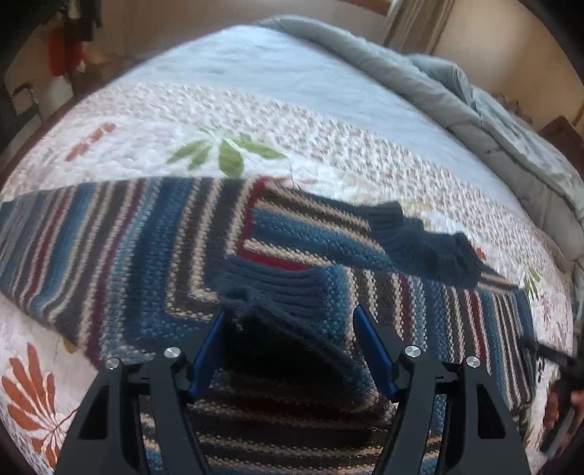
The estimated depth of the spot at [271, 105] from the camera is 34cm.
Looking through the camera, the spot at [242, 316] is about 11cm away.
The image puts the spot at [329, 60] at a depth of 56cm.
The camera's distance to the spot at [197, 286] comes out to 14cm.
